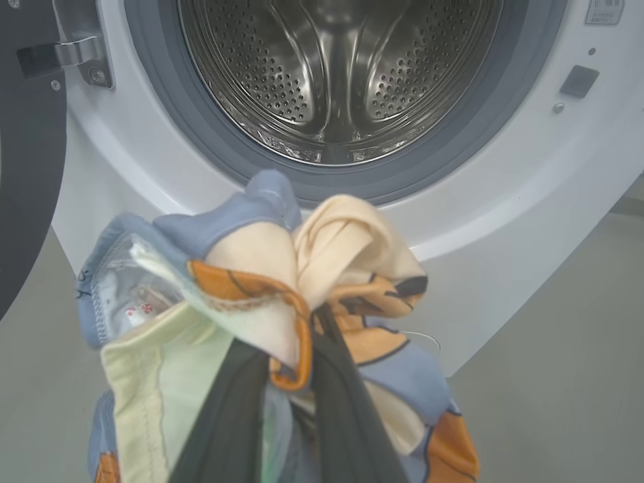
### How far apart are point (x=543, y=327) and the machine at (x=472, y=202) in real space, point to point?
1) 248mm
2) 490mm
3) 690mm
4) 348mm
2) 490mm

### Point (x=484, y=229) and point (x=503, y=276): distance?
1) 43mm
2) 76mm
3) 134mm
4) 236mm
2) 76mm

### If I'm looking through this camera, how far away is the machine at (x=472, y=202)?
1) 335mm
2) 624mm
1) 335mm

